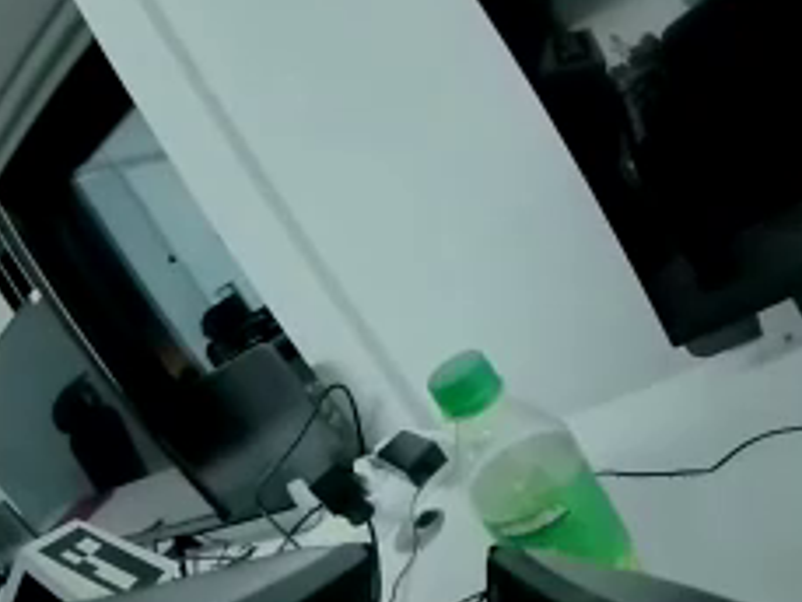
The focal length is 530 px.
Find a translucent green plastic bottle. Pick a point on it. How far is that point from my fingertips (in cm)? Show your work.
Where the fingertips would meet: pixel (393, 553), depth ≈ 10.7 cm
Translucent green plastic bottle: pixel (523, 470), depth ≈ 22.6 cm
Ahead = object depth − fingertip depth = 22.6 − 10.7 = 11.9 cm
Right of the fingertips ≈ 5.0 cm
Down from the fingertips ≈ 2.0 cm
Straight-line distance = √(ahead² + right² + down²) = √(11.9² + 5.0² + 2.0²) = 13.1 cm
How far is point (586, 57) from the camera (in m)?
0.333
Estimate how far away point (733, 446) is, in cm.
40.3
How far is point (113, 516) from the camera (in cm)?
71.4
